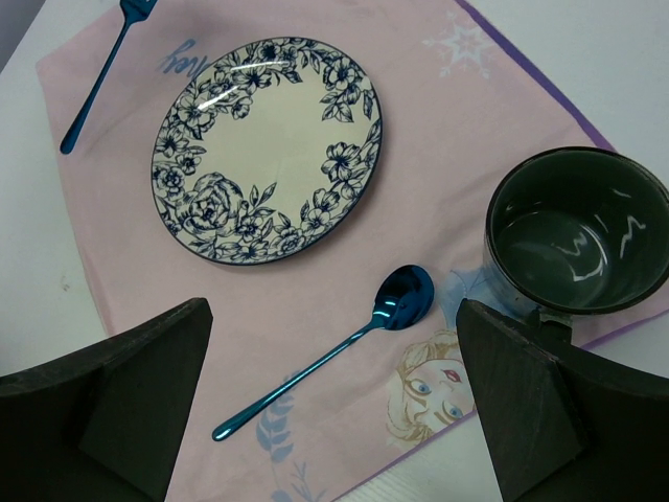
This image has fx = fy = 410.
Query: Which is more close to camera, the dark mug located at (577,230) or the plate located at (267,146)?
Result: the dark mug
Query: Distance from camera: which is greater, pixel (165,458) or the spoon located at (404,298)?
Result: the spoon located at (404,298)
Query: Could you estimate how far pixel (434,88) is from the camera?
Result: around 342 mm
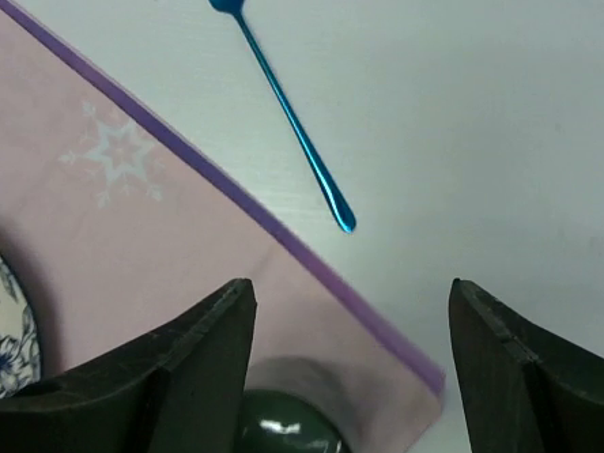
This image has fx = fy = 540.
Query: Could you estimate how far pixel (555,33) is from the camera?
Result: around 316 mm
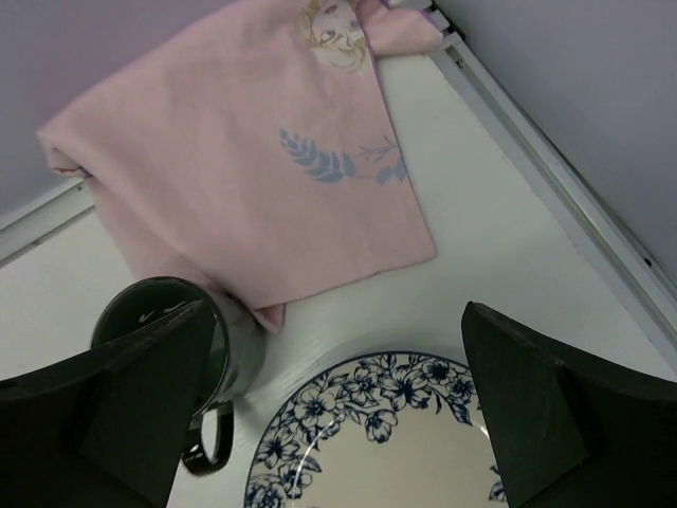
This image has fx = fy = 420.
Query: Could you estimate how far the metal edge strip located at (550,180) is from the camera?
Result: around 340 mm
